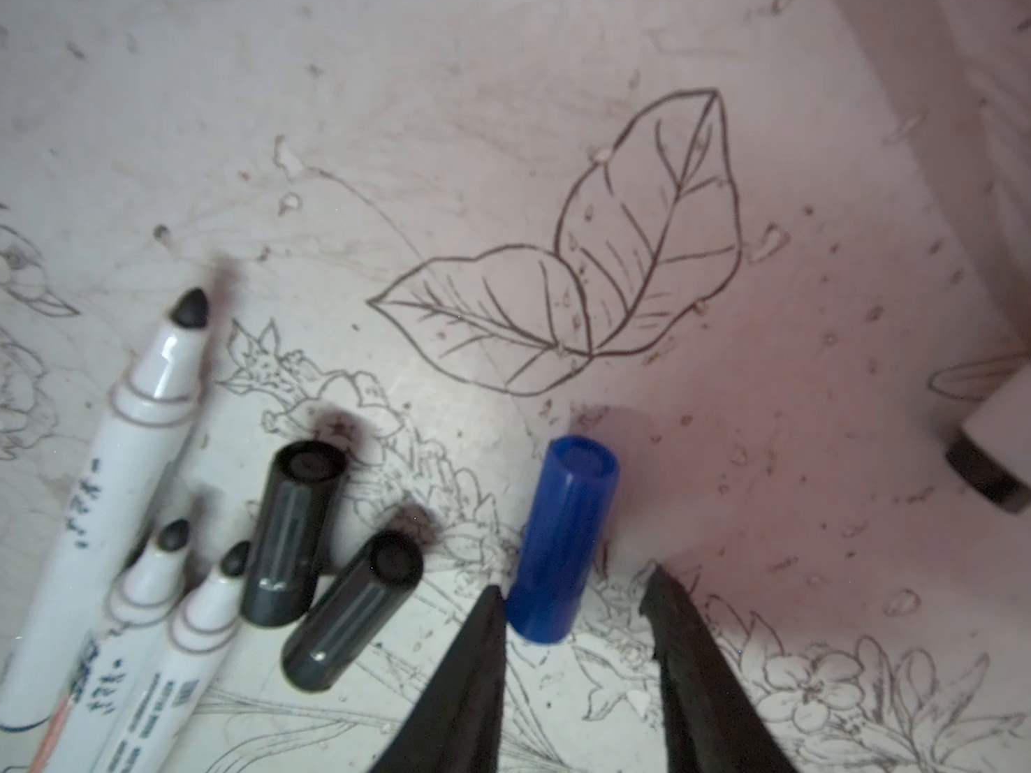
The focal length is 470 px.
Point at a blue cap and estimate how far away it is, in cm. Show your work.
Position in the image: (580, 471)
Opposite edges: (530, 640), (590, 439)
Size in pixels = √((590 - 530)² + (640 - 439)²) = 210 px
True size ≈ 3.8 cm
Distance from the camera = focal length × true size / size in pixels = 470 × 3.8 / 210 = 8.5 cm
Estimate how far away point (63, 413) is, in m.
0.101
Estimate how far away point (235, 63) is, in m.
0.076
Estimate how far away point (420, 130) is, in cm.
7.6
